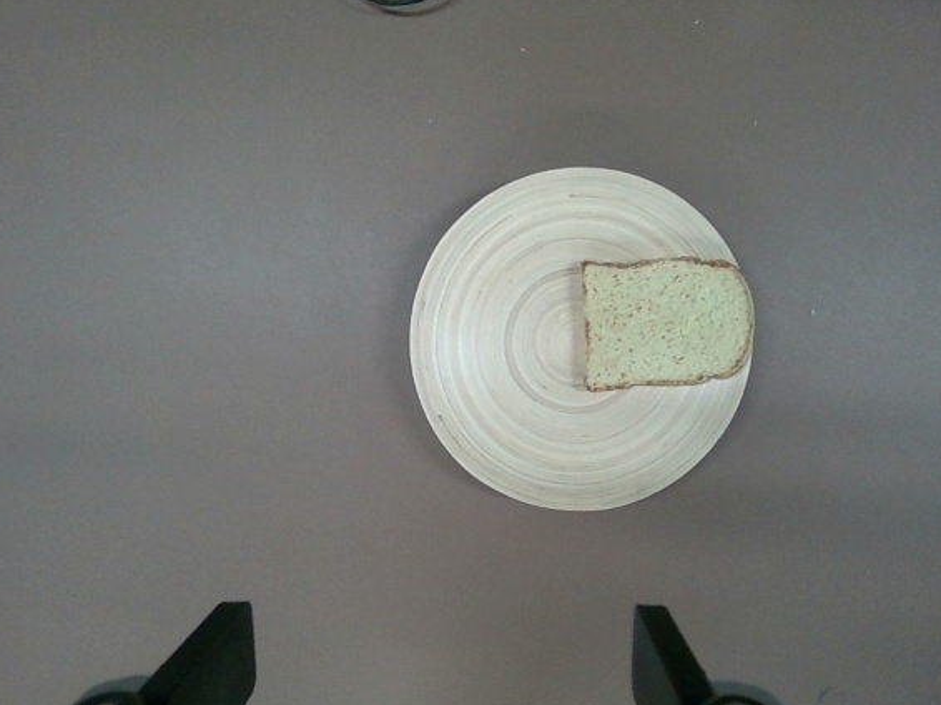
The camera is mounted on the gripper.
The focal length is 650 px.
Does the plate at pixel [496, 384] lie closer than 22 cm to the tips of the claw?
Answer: No.
